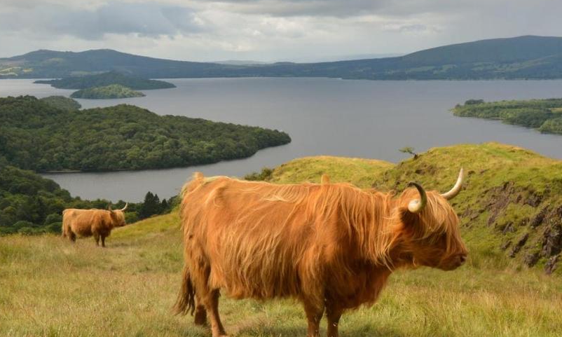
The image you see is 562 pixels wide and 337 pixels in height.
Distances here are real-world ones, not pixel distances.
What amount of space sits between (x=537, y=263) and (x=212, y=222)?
650 inches

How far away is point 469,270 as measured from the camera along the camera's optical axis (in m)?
18.7

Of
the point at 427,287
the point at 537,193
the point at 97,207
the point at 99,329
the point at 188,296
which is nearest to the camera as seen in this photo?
the point at 99,329

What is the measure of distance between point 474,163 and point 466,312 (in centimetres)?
2503

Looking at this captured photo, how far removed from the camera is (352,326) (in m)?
7.15

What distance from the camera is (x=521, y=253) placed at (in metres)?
20.6

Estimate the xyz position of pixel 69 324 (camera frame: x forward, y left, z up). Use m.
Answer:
(6.57, 2.35, -1.73)

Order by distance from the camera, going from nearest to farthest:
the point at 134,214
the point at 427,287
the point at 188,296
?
the point at 188,296
the point at 427,287
the point at 134,214

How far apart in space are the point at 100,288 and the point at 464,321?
651cm

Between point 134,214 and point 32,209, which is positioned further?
point 32,209

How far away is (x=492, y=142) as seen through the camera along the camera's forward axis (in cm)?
3630

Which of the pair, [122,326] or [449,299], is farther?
[449,299]

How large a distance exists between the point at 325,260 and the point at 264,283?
0.85 metres

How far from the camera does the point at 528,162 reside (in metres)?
27.3

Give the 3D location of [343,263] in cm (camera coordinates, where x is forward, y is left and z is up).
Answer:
(605, -68, -103)

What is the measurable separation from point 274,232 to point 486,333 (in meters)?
2.59

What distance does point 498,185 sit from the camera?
2568cm

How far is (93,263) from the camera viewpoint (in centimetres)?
1539

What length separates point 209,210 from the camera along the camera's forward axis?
708 cm

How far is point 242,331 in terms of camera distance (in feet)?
23.2

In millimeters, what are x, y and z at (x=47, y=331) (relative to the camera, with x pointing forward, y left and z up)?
(6308, 2482, -1733)

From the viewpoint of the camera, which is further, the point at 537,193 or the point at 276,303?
the point at 537,193

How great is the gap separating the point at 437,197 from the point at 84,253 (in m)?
13.3
